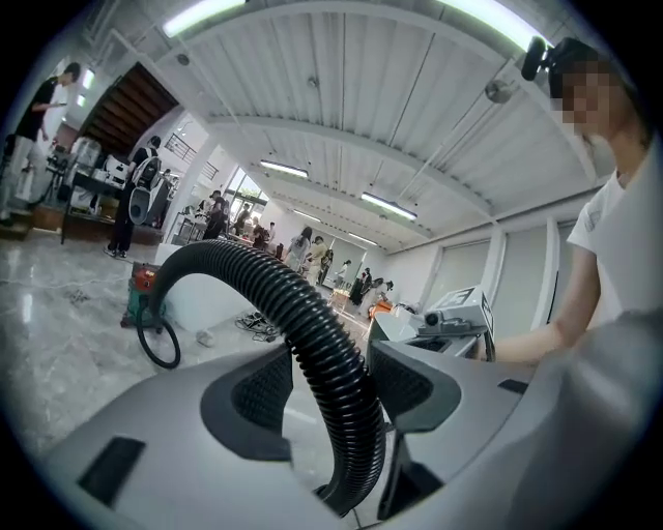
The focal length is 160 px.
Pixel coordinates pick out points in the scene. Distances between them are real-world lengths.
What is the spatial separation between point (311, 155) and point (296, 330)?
11.623 feet

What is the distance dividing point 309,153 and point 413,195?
2.21 m

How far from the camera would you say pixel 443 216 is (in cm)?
283.4

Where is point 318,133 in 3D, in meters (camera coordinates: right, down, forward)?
(-0.173, -1.989, 1.891)

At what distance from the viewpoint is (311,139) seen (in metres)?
2.27

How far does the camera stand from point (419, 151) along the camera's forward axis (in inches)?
66.72

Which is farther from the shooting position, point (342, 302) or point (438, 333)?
point (342, 302)

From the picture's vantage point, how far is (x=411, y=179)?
228.9 cm

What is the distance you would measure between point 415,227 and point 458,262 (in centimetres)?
138.2

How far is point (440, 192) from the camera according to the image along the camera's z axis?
7.223 ft

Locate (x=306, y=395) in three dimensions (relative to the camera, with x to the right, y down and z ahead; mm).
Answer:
(-187, 996, 1010)

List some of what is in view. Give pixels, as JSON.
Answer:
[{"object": "hose", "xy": [258, 285]}]

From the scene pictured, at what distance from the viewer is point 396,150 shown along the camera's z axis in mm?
1832

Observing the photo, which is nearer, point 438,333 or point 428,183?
point 438,333

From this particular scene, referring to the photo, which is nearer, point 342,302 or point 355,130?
point 355,130

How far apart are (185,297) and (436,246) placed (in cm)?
480.2

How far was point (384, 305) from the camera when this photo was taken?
4.17 meters

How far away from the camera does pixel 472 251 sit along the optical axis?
253.3cm
